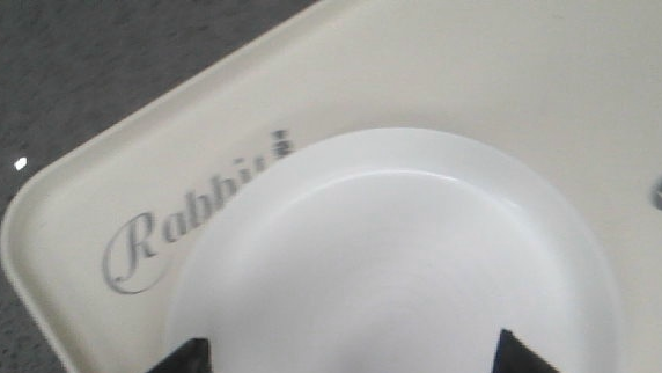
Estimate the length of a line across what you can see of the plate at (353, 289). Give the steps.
True span: about 18.8 cm
Edges: (166, 342), (622, 342)
Span in pixels = 622 - 166 = 456 px
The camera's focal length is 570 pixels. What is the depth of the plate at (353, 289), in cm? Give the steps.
Distance = focal length * true span / span in pixels = 570 * 18.8 / 456 = 23.5 cm
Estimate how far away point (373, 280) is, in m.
0.255
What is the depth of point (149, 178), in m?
0.263
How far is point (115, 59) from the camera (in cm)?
28.3
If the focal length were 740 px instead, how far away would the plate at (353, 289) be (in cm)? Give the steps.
Distance = focal length * true span / span in pixels = 740 * 18.8 / 456 = 30.5 cm
